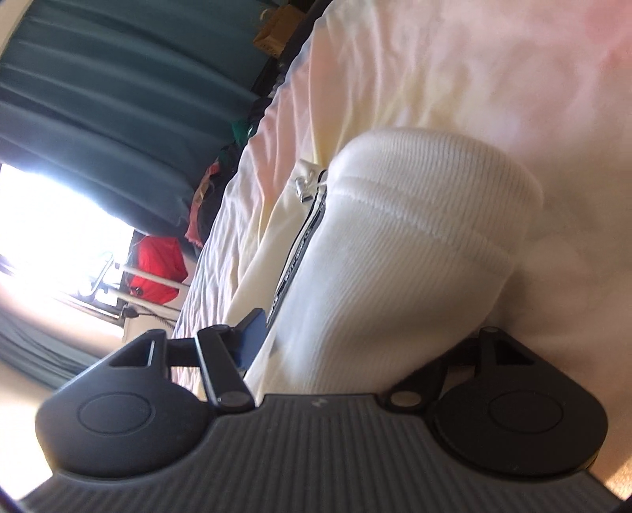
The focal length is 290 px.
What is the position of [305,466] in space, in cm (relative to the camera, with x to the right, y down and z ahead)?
(-0.3, 3.6, 3.9)

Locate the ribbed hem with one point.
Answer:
(427, 205)

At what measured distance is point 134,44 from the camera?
36.76 inches

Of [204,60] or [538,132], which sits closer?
[538,132]

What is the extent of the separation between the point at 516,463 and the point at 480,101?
0.178m

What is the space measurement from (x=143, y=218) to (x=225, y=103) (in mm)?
677

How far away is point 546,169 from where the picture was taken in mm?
101

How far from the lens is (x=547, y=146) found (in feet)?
0.333

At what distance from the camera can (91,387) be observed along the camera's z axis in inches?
1.88

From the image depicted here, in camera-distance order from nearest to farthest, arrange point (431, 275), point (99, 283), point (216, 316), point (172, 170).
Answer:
point (431, 275)
point (216, 316)
point (99, 283)
point (172, 170)

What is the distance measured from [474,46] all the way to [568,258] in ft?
0.531

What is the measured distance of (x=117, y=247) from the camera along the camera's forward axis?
141.2 cm

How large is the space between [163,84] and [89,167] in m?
0.533

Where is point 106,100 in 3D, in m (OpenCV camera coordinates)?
(-1.023, -0.697, 0.984)

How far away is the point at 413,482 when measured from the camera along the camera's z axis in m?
0.034

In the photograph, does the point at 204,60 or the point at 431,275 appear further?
the point at 204,60

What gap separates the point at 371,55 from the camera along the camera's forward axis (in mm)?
270

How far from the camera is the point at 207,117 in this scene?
120.6 cm
